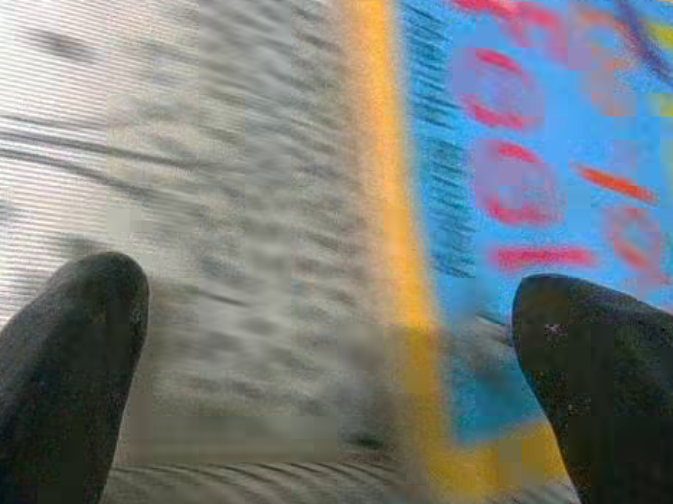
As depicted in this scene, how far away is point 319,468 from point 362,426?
0.041 feet

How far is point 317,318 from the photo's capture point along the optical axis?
0.415ft

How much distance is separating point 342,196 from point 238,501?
0.223 ft

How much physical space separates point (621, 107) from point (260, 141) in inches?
4.26

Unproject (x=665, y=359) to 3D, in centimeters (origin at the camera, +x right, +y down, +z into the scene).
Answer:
(3.8, 1.3, 7.0)

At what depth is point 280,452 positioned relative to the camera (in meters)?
0.119

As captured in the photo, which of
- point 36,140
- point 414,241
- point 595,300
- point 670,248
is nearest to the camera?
point 595,300

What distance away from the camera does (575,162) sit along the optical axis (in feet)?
0.519

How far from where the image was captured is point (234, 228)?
0.123 metres

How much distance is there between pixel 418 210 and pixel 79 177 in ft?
0.239

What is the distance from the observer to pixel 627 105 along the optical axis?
17.3 cm

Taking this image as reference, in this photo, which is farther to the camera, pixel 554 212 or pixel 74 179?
pixel 554 212

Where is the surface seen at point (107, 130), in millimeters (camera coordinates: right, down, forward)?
(-46, -24, 113)

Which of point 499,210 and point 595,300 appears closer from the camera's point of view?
point 595,300

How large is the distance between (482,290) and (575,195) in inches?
1.64

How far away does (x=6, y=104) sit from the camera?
10.5 cm

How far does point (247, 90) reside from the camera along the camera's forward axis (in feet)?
0.423

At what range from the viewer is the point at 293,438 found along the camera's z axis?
12.0 centimetres

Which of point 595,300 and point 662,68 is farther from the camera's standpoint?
point 662,68

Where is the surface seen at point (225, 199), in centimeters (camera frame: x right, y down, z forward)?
(-2.4, -1.1, 12.3)

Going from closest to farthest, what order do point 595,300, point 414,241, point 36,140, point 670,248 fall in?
point 595,300 → point 36,140 → point 414,241 → point 670,248

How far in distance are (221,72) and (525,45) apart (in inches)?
3.27

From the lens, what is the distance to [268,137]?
0.424 feet
